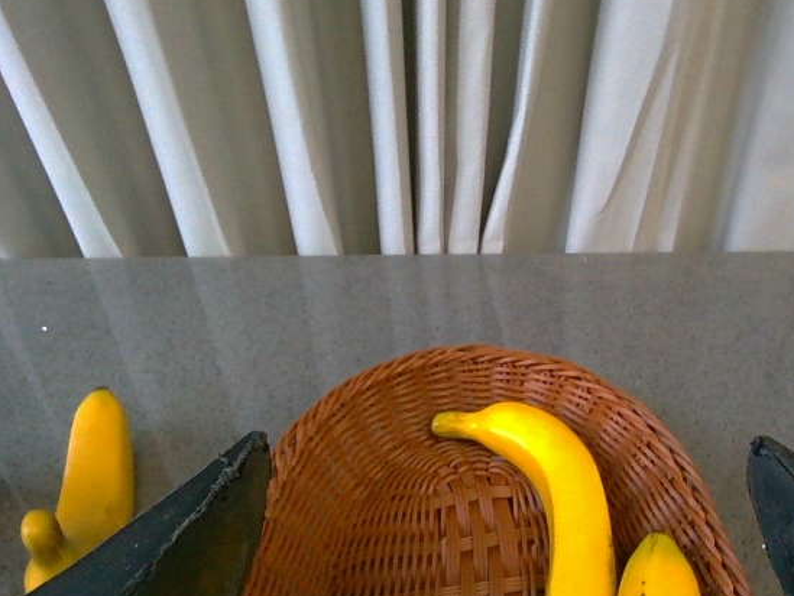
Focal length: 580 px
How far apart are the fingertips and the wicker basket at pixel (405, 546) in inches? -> The gap is 9.8 inches.
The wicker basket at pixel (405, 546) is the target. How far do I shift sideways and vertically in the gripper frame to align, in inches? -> It's 1.6 inches to the left and 8.0 inches down in the gripper's frame.
